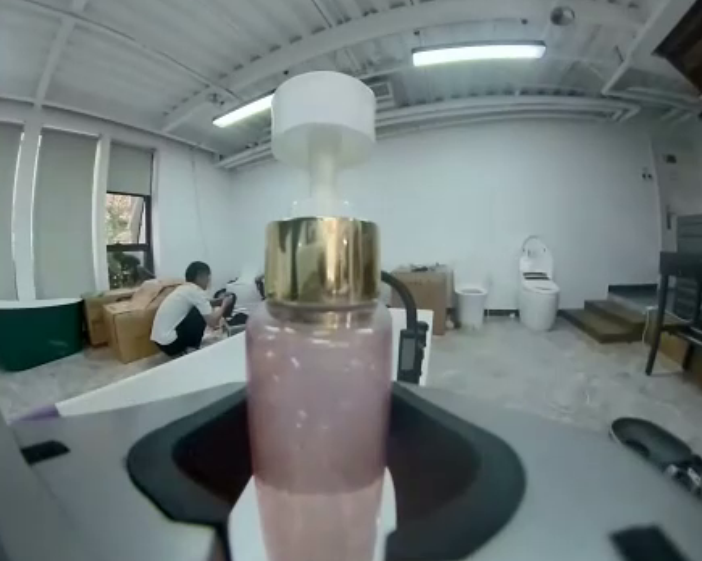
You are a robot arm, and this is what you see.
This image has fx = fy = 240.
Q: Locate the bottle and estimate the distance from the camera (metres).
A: 313,474, 0.08 m
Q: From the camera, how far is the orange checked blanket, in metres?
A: This image doesn't seem to have an orange checked blanket in it.
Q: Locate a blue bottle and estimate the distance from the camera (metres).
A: I don't see a blue bottle.
